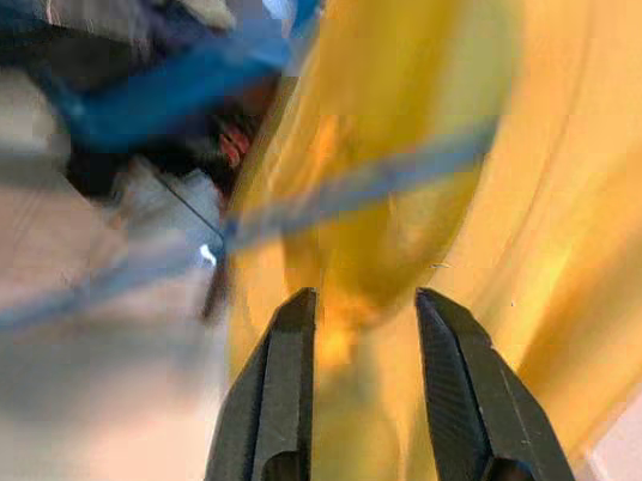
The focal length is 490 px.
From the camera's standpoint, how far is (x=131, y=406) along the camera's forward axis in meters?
0.878

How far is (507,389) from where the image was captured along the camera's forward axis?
7.8cm

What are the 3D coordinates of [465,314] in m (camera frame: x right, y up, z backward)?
(0.029, -0.015, -0.096)

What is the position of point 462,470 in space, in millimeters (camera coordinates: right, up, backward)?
(22, -36, -75)

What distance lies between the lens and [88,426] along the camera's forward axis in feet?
2.774

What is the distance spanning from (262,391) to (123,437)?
90.3 centimetres

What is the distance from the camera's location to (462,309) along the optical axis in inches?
3.90

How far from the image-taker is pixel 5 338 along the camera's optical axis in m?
0.891

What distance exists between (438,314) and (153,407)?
0.903m

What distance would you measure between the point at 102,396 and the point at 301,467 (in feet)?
3.062

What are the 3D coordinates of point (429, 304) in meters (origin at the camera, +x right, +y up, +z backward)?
(0.023, -0.013, -0.102)

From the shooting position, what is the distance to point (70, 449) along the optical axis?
825mm

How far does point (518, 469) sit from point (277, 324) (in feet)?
0.151

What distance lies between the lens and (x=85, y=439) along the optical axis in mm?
836

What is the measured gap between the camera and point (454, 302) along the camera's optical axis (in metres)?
0.104

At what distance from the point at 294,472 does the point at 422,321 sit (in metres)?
0.047

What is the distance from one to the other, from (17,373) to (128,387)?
0.634 ft

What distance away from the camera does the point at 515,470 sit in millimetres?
68
